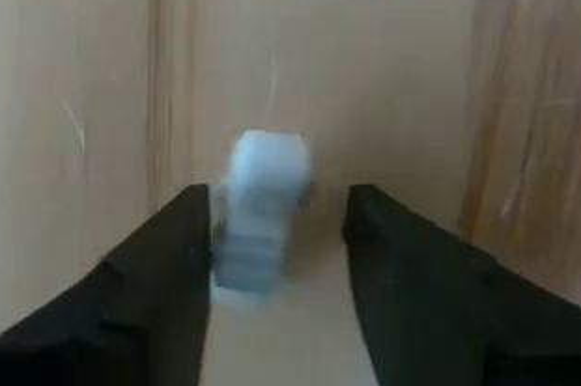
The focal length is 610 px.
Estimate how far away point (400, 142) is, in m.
0.103
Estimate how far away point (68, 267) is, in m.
0.119
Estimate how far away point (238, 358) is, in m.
0.114
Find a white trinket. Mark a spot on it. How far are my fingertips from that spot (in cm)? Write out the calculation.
Where the fingertips would meet: at (282, 213), depth ≈ 11.0 cm
White trinket: at (262, 215), depth ≈ 10.5 cm
Ahead = object depth − fingertip depth = 10.5 − 11.0 = -0.5 cm
Right of the fingertips ≈ -0.4 cm
Down from the fingertips ≈ 0.0 cm
Straight-line distance = √(ahead² + right² + down²) = √((-0.5)² + (-0.4)² + 0.0²) = 0.6 cm
